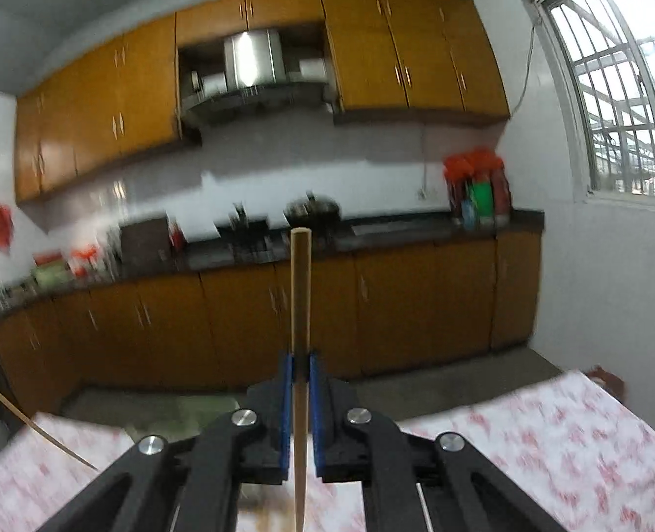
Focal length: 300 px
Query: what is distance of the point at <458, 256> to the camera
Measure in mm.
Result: That's 1465 mm.
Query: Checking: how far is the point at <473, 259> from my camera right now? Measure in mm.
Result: That's 1472 mm.
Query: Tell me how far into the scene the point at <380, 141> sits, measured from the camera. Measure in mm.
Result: Roughly 1881 mm.
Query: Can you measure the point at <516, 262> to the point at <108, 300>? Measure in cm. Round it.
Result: I get 234 cm.
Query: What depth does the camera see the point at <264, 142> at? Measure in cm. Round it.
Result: That's 183 cm.
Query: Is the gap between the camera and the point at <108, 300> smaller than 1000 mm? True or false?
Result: False.
